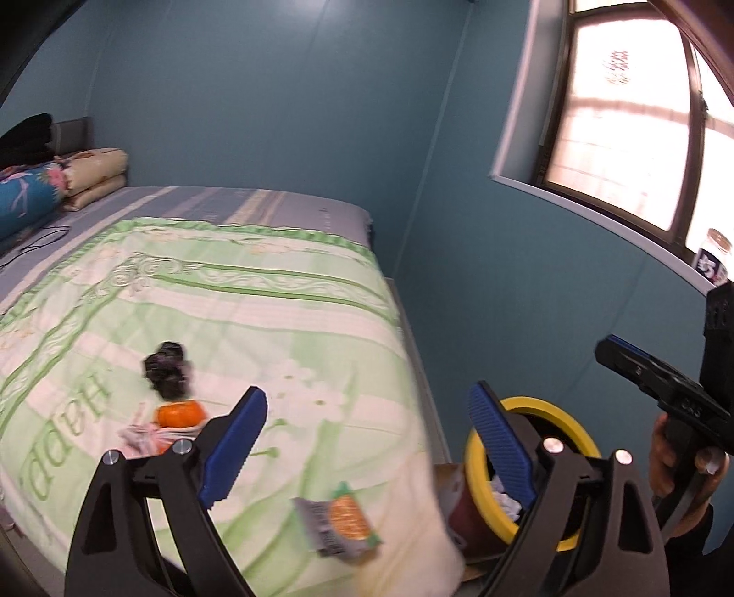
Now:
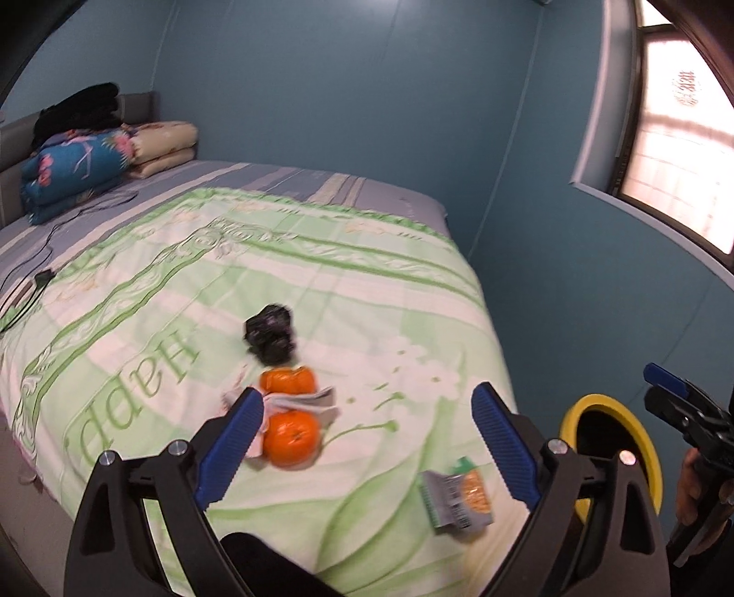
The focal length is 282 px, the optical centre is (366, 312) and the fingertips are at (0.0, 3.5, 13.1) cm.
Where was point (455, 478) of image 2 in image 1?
[323, 505]
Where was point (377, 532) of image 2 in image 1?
[261, 554]
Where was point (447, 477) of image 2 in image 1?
[316, 504]
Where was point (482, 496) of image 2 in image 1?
[354, 523]
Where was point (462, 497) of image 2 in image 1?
[331, 524]
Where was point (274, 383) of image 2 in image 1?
[165, 418]
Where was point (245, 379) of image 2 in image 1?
[145, 415]
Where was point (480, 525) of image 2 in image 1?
[356, 551]
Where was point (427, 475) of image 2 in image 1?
[297, 502]
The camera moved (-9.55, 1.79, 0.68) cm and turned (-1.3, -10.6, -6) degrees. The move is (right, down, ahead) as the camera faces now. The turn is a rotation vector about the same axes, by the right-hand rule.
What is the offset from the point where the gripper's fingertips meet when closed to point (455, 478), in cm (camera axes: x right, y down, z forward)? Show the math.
In image 1: (323, 505)
Lens distortion: too large to triangulate
Depth by eye ≈ 20.8 cm
Right of the camera ≈ 7.8 cm
Down from the camera ≈ 14.6 cm
From the fingertips = (right, down, depth) − fingertips = (7.8, 14.6, 20.8) − (0.0, 3.5, 13.1) = (7.8, 11.1, 7.7) cm
Would the fingertips close on that exact spot? no
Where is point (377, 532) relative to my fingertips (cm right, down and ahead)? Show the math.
In image 1: (261, 554)
Lens distortion: too large to triangulate
Depth by eye ≈ 19.2 cm
Right of the camera ≈ 1.0 cm
Down from the camera ≈ 19.4 cm
From the fingertips = (right, down, depth) − fingertips = (1.0, 19.4, 19.2) − (0.0, 3.5, 13.1) = (1.0, 15.9, 6.1) cm
Would the fingertips close on that exact spot? no
